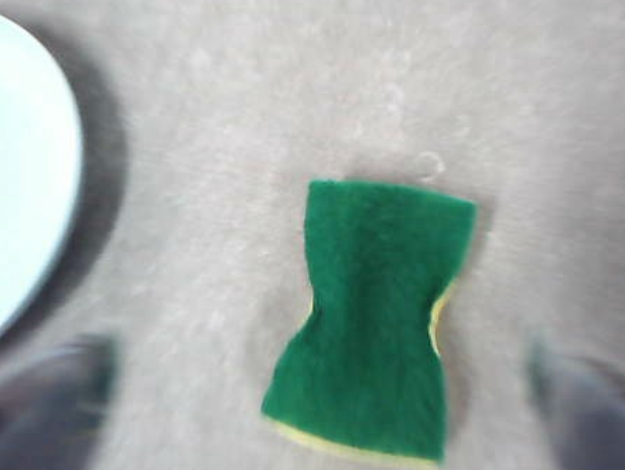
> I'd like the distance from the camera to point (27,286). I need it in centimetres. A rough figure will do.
About 27 cm.
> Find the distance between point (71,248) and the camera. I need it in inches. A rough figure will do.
About 12 in.
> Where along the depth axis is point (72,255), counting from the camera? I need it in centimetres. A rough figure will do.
About 30 cm.
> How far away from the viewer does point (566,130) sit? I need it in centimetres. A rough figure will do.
About 28 cm.
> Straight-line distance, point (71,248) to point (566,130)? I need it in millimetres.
About 233 mm.
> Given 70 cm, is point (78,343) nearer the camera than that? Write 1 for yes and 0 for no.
1
